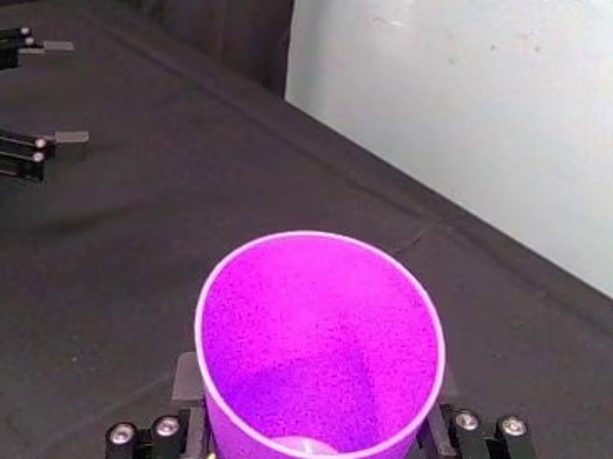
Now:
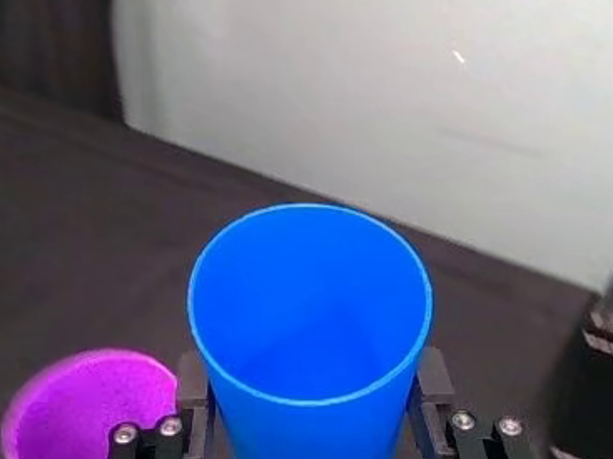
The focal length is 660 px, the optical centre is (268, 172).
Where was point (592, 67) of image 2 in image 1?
out of view
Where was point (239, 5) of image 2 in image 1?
[431, 1]
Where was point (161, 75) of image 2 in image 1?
[325, 56]
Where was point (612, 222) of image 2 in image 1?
out of view
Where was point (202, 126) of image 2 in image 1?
[357, 117]
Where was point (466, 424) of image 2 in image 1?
on the gripper
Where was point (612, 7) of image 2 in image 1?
out of view
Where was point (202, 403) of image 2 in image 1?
on the gripper
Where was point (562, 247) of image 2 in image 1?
out of view
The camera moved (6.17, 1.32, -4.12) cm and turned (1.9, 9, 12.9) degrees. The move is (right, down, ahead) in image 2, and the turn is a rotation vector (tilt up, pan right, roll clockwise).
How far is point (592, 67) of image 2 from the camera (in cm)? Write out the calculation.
Same point in image 1: out of view, so can't triangulate
Depth by eye: about 62.4 cm
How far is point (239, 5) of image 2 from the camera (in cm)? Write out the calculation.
Same point in image 1: (431, 1)
Lens distortion: small
Corrected for the turn = (431, 1) rotated by (-1.9, -9, -12.9) degrees = (286, 8)
Disparity in x = 286 - 239 = 47 px
Pixels from centre = 286 - 268 = 18 px
Depth = (focal length * move right - pixels from centre * move ahead) / disparity = (660 * 6.17 - 18 * (-4.12)) / 47 = (4072.2 - (-74.16)) / 47 = 4146.36 / 47 = 88.2 cm
